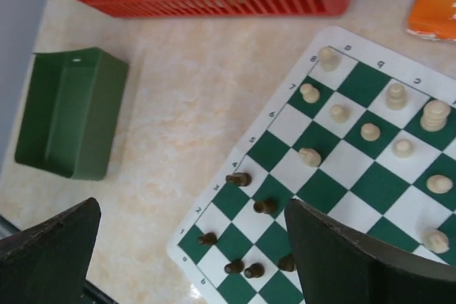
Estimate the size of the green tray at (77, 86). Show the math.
True span ≈ 22.1 cm
Edge pixels: (58, 174), (84, 49)
Apparent span = √((84 − 58)² + (174 − 49)²) = 128 px
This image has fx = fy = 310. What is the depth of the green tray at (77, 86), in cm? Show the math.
Depth = focal length × true span ÷ apparent span = 310 × 22.1 ÷ 128 = 53.5 cm
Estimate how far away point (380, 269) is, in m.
0.074
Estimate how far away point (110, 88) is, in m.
0.477
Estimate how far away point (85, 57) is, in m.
0.508
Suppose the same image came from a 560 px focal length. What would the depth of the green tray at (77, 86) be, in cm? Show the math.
Depth = focal length × true span ÷ apparent span = 560 × 22.1 ÷ 128 = 96.7 cm
